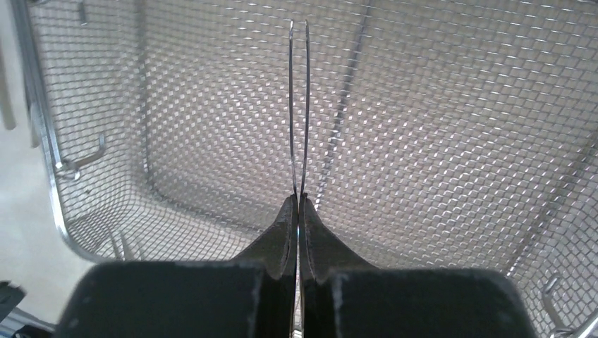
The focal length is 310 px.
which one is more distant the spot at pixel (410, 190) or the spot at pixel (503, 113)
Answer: spot at pixel (410, 190)
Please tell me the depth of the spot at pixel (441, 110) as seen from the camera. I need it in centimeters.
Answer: 19.4
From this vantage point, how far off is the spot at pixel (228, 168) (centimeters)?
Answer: 24.9
